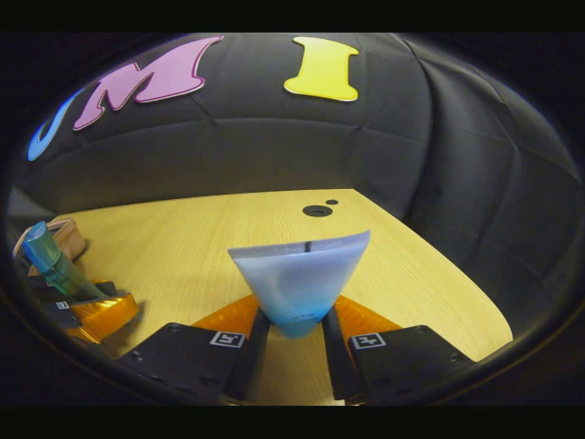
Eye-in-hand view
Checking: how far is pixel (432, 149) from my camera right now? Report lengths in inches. 17.1
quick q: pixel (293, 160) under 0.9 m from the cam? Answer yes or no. Yes
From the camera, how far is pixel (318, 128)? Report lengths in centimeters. 36.9
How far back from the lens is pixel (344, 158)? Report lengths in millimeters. 436
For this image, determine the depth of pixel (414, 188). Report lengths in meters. 0.552
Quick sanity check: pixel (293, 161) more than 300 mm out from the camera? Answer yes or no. Yes
